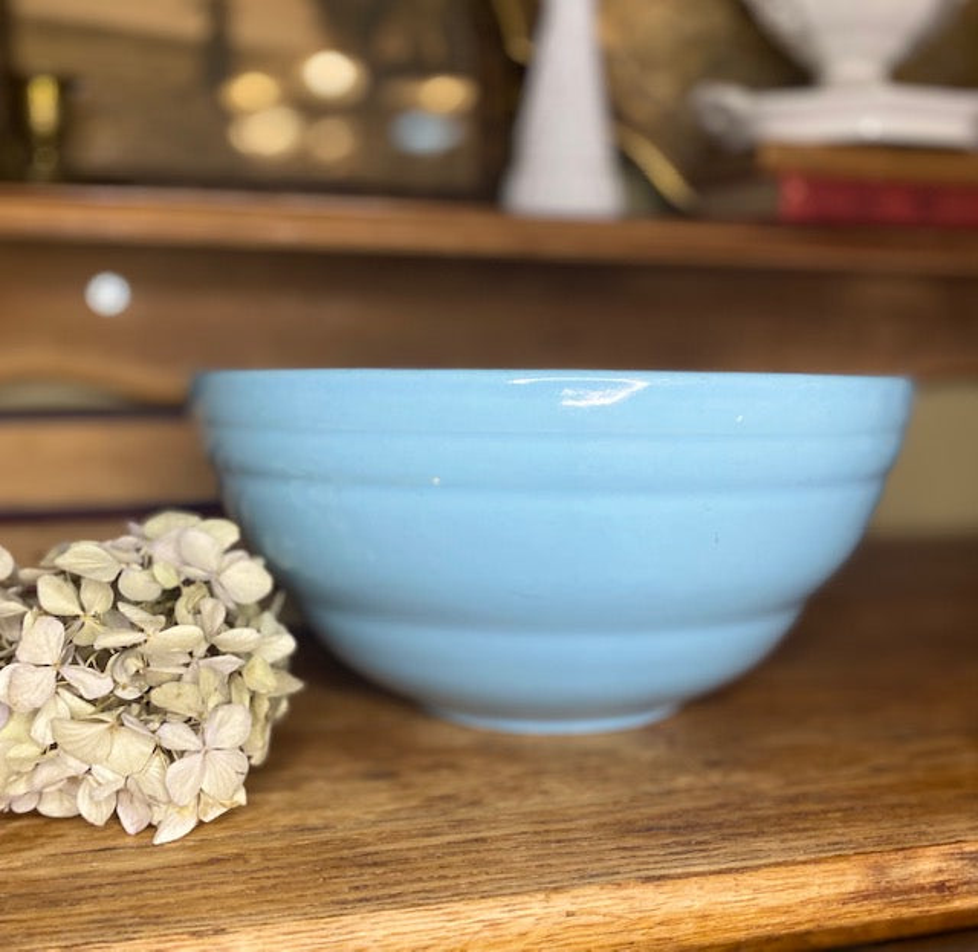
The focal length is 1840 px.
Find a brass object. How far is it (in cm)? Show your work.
Location: (43, 126)
Edges: (43, 74), (43, 181)
Apparent span = 181 - 74 = 107 px
Actual span ~ 5.1 cm
Depth = focal length * actual span / apparent span = 1840 * 5.1 / 107 = 87.7 cm
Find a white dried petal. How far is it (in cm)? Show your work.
Location: (89, 561)
Edges: (57, 556), (121, 569)
Apparent span = sqrt((121 - 57)**2 + (569 - 556)**2) = 65 px
Actual span ~ 2.2 cm
Depth = focal length * actual span / apparent span = 1840 * 2.2 / 65 = 62.3 cm
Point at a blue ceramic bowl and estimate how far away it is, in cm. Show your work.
Location: (550, 523)
Edges: (233, 511), (862, 529)
Apparent span = sqrt((862 - 233)**2 + (529 - 511)**2) = 629 px
Actual span ~ 21.9 cm
Depth = focal length * actual span / apparent span = 1840 * 21.9 / 629 = 64.1 cm
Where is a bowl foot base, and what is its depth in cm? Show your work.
Location: (557, 723)
Edges: (428, 711), (676, 708)
Apparent span = sqrt((676 - 428)**2 + (711 - 708)**2) = 248 px
Actual span ~ 9.4 cm
Depth = focal length * actual span / apparent span = 1840 * 9.4 / 248 = 69.7 cm
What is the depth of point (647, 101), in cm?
99.6
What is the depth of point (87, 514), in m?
0.974
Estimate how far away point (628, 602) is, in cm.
64.3
